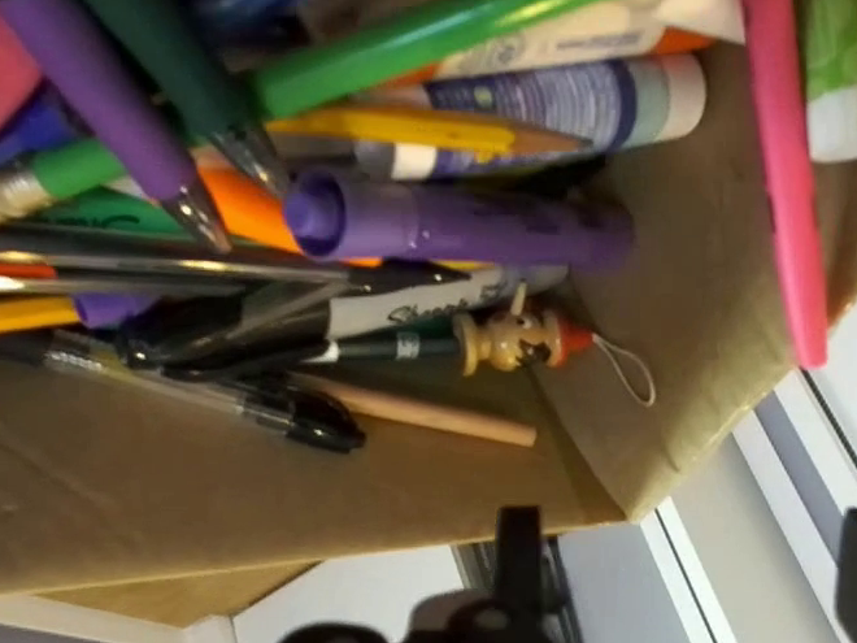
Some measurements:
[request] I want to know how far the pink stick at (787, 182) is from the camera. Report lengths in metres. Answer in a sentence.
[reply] The estimated depth of the pink stick at (787, 182) from the camera is 0.188 metres.
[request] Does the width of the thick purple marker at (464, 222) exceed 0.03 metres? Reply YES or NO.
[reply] NO.
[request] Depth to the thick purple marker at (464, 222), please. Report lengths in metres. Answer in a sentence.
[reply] In camera coordinates, the thick purple marker at (464, 222) has a depth of 0.223 metres.
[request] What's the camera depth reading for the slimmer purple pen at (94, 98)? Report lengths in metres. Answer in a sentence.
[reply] Measured from the camera, the slimmer purple pen at (94, 98) is 0.158 metres away.
